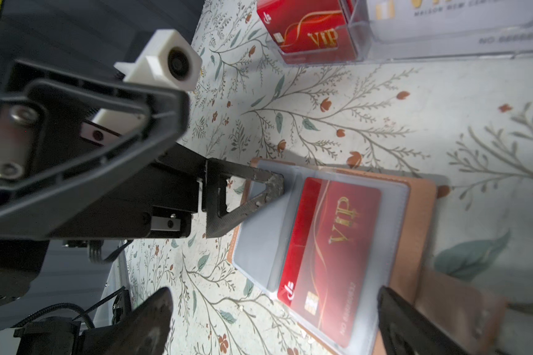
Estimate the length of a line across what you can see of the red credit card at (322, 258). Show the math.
Physical size ≈ 5.3 cm
Edges: (288, 251), (366, 269)
Size in the image = √((366 − 288)² + (269 − 251)²) = 80 px
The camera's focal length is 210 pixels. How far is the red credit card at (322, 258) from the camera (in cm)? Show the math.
Depth = focal length × physical size / size in the image = 210 × 5.3 / 80 = 13.9 cm
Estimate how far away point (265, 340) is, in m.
0.17
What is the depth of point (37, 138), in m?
0.08
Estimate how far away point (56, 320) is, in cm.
32.2
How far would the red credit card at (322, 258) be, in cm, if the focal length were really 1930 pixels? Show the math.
Depth = focal length × physical size / size in the image = 1930 × 5.3 / 80 = 127.9 cm
